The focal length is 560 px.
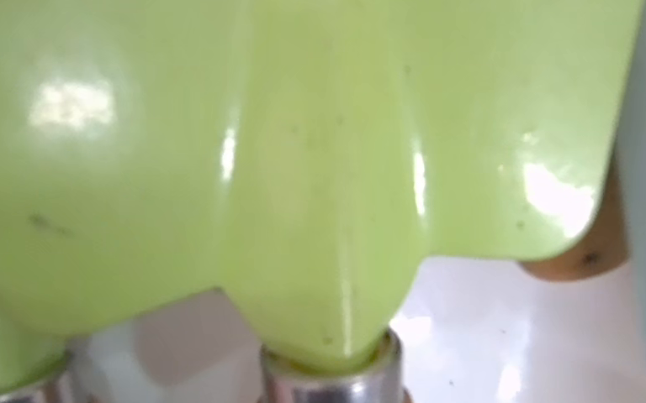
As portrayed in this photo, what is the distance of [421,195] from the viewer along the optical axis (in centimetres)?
6.7

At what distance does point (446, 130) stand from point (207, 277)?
0.03m

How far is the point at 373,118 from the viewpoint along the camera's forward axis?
61mm

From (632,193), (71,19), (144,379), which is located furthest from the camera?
(144,379)

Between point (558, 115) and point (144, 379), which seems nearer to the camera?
point (558, 115)

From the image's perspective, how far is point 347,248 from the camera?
63mm

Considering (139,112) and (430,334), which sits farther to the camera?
(430,334)

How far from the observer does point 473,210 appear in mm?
68

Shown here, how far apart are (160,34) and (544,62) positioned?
1.63 inches

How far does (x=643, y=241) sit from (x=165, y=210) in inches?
2.46

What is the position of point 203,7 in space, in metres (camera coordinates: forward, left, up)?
(0.056, 0.011, 0.017)

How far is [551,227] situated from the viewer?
6.9 centimetres

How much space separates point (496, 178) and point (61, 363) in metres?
0.06

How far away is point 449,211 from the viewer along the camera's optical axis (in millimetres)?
68

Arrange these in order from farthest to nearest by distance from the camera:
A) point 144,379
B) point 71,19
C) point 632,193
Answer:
point 144,379, point 632,193, point 71,19

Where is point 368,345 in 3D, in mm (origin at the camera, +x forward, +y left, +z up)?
(69, -6, -17)

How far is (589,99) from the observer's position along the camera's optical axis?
66 mm

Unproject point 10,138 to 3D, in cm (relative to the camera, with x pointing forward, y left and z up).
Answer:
(5.7, 3.0, 0.6)

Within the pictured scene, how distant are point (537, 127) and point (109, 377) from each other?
0.08 m

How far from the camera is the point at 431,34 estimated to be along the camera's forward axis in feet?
0.20

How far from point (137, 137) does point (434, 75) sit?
3.2 centimetres

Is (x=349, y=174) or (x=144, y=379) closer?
(x=349, y=174)

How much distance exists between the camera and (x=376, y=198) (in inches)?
2.48
